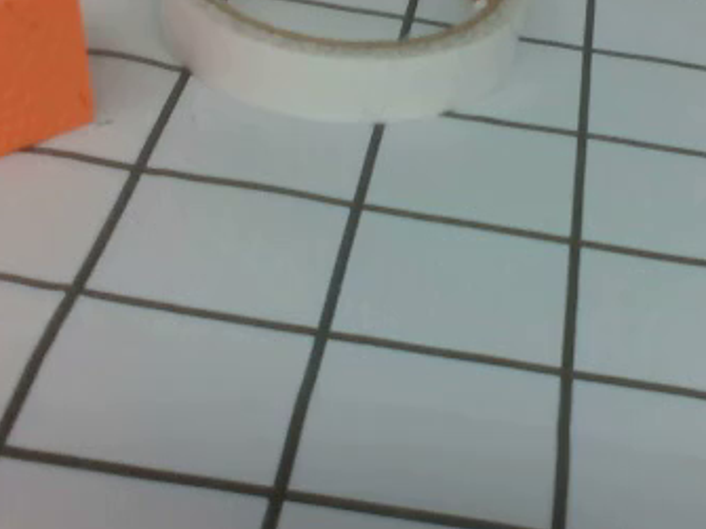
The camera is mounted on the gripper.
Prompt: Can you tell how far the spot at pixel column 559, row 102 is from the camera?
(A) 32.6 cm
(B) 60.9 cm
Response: A

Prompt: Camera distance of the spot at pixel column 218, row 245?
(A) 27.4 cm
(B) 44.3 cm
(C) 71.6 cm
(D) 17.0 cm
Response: A

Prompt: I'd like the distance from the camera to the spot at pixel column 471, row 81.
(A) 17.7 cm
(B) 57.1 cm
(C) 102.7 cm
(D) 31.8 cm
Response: D

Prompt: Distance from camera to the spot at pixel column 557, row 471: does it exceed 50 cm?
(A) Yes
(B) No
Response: B

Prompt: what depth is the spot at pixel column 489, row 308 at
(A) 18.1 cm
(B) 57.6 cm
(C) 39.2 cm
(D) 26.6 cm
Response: D

